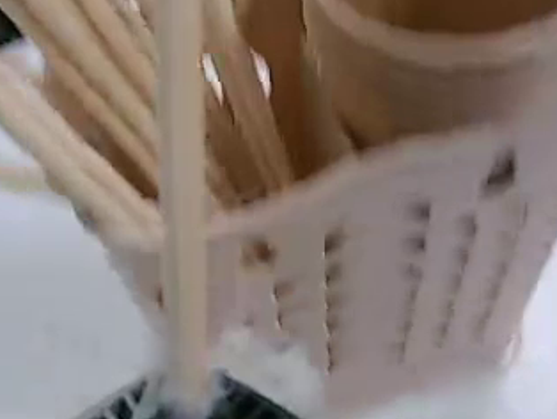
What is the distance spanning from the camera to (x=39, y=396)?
1.109ft

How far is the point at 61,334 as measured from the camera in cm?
35.1

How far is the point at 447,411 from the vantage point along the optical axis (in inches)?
12.46

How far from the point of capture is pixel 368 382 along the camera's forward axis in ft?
0.956

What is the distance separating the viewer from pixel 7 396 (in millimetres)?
341

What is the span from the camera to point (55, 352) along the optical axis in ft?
1.141

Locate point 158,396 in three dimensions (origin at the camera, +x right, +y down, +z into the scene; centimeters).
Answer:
(-1.9, 2.9, 12.3)

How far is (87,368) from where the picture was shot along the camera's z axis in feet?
1.119

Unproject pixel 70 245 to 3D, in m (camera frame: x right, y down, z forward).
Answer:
(-0.099, 0.017, 0.375)

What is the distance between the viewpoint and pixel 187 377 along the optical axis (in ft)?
0.416

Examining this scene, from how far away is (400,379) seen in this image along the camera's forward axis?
0.298 m

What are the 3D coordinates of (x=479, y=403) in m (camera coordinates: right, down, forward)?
(0.079, 0.077, 0.318)

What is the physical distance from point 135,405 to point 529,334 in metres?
0.247
